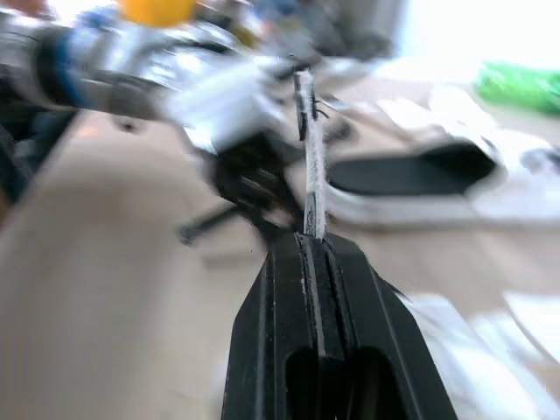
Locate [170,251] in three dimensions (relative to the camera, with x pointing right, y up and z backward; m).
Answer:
(-0.078, -0.029, -0.244)

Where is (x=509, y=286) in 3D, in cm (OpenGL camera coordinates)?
(16.0, -5.3, -23.9)

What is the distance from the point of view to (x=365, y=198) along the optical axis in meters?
0.265

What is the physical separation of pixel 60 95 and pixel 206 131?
6.92 inches

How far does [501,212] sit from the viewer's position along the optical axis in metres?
0.288

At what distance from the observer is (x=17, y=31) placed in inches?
9.79

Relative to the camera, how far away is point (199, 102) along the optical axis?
0.535 ft

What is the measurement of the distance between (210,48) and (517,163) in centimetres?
25.5

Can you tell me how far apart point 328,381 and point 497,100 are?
2.279 feet

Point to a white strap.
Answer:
(309, 158)

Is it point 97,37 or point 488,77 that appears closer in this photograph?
point 97,37

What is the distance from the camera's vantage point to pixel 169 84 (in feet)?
0.716

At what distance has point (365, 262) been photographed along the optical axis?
0.073 m

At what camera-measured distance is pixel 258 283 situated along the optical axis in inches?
2.78

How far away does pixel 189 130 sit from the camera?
0.165m

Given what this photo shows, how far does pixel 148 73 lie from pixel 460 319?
0.832ft

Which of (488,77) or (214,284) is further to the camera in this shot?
(488,77)

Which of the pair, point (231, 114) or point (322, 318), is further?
point (231, 114)
